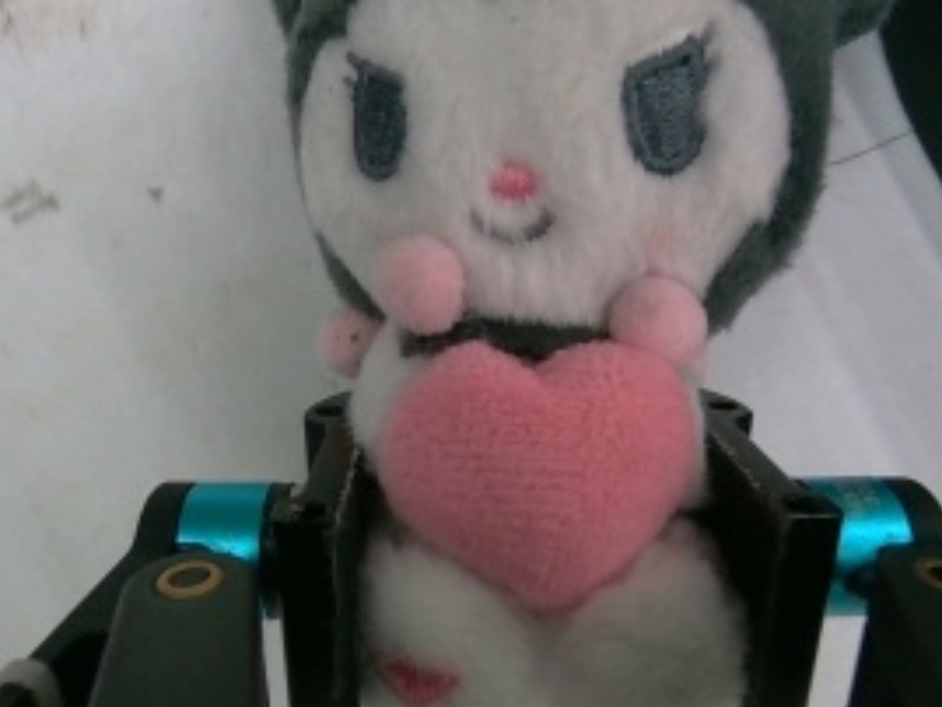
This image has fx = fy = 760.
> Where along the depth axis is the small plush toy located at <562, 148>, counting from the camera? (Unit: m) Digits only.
0.070
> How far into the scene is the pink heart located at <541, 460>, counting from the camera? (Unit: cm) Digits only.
7.1
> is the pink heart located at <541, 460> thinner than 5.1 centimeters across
Yes.
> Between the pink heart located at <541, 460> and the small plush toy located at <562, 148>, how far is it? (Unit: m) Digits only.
0.029
